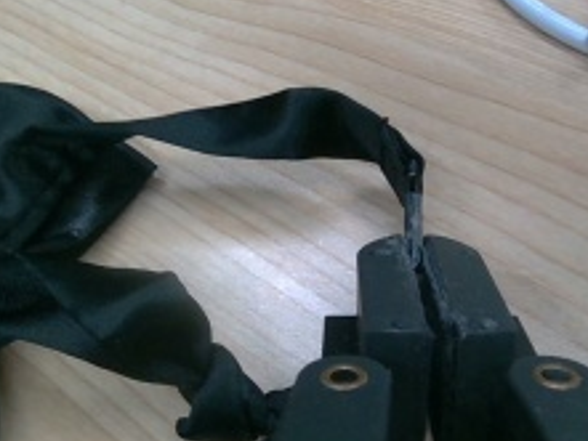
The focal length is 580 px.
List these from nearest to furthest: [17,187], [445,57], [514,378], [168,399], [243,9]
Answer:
[514,378] < [168,399] < [17,187] < [445,57] < [243,9]

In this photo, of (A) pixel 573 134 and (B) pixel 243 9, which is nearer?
(A) pixel 573 134

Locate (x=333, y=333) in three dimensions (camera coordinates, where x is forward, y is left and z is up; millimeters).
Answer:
(87, -6, -17)

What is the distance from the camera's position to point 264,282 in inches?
4.77

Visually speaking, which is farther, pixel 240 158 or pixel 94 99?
pixel 94 99

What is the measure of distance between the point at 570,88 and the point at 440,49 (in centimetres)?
3.5

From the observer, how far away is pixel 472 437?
0.243ft

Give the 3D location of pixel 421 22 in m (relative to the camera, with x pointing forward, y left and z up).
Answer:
(0.159, -0.035, 0.054)

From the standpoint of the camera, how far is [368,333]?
0.243ft

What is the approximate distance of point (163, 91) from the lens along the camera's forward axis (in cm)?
15.9

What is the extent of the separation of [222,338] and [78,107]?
0.268 ft

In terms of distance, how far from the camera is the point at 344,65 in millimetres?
154

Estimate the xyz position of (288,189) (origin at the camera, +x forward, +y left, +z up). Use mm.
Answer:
(132, 1, 7)

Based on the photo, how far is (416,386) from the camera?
74 mm

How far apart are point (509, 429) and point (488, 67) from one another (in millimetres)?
104

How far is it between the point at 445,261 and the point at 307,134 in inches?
1.63

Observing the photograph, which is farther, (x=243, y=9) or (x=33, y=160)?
(x=243, y=9)

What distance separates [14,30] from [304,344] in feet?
0.449

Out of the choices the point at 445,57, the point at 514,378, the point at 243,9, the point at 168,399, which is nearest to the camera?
the point at 514,378

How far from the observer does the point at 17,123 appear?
140 millimetres

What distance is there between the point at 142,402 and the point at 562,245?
0.085 metres

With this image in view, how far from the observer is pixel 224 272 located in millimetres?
124

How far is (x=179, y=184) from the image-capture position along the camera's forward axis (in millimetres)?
138
